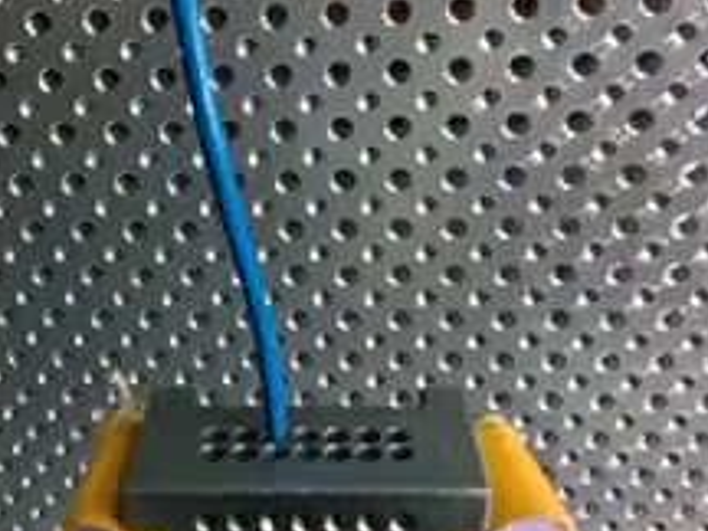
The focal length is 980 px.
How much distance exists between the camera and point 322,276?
379 mm

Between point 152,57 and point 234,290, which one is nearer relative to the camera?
point 152,57

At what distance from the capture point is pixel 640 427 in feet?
1.341

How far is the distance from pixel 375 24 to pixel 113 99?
0.095 meters

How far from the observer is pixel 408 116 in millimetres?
343

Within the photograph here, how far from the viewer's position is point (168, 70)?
342mm

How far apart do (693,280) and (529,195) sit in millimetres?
71

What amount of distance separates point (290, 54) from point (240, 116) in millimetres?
29

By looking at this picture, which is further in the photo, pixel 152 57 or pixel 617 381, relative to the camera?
pixel 617 381

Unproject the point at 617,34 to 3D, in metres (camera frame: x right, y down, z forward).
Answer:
(0.085, -0.074, 0.329)

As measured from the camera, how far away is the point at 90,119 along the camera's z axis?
0.348 metres

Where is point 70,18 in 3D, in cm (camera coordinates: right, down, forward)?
(-9.5, -8.3, 33.0)

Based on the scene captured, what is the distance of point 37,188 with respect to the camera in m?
0.363

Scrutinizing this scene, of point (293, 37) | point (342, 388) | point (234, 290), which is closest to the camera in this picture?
point (293, 37)

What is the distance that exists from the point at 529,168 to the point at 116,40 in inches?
5.85

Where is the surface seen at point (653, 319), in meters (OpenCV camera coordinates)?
(0.113, 0.021, 0.382)

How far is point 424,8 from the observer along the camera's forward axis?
32.4cm

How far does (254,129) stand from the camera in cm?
34.8

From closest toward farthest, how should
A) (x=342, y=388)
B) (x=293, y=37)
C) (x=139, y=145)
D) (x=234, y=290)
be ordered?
(x=293, y=37) < (x=139, y=145) < (x=234, y=290) < (x=342, y=388)

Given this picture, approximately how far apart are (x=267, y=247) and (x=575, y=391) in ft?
0.450

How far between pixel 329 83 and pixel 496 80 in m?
0.056

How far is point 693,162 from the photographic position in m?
0.349
